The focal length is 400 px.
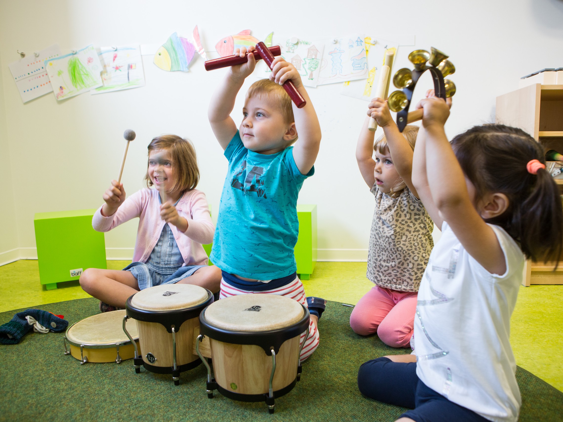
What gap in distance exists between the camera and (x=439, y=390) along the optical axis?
781 millimetres

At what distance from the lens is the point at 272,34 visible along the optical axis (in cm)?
236

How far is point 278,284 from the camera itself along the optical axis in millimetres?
1233

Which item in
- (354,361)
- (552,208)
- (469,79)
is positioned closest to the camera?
(552,208)

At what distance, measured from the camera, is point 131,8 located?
244cm

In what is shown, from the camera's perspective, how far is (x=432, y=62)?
68 cm

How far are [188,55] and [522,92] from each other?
6.01ft

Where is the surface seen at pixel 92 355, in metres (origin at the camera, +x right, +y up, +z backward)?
(-0.57, -0.44, -1.23)

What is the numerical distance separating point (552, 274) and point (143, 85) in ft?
8.21

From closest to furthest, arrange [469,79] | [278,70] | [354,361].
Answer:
[278,70] → [354,361] → [469,79]

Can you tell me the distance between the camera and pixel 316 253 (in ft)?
7.73

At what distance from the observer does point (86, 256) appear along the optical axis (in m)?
2.08

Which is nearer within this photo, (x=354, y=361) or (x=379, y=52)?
(x=354, y=361)

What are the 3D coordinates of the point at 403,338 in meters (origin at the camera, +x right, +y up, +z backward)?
(0.39, -0.41, -1.29)

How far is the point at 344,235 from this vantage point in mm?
2486

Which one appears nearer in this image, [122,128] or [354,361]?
[354,361]

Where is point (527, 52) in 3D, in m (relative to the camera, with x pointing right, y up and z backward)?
(1.37, 0.88, -2.22)

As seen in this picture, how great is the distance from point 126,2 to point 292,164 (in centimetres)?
197

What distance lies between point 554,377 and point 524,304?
2.07ft

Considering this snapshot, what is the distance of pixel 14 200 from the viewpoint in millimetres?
2633

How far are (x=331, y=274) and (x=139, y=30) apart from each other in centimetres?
183

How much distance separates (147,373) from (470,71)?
7.26 feet
